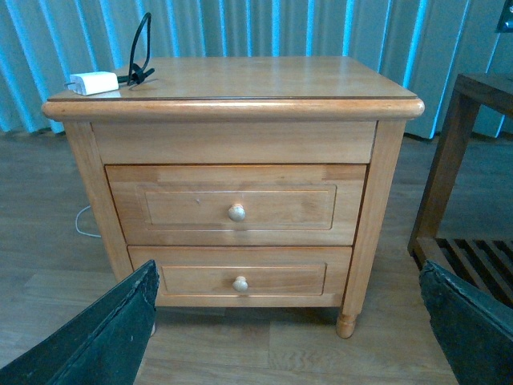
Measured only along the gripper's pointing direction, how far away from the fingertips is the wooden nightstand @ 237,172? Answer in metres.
0.329 m.
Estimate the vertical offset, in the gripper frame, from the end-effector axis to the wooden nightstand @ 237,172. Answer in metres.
Down by 0.125 m.
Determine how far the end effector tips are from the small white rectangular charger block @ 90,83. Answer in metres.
0.401 m.
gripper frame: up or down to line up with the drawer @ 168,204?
Down.
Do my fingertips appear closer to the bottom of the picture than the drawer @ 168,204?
Yes.
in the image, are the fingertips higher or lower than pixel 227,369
Higher.
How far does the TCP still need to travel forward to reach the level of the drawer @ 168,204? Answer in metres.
0.332 m.
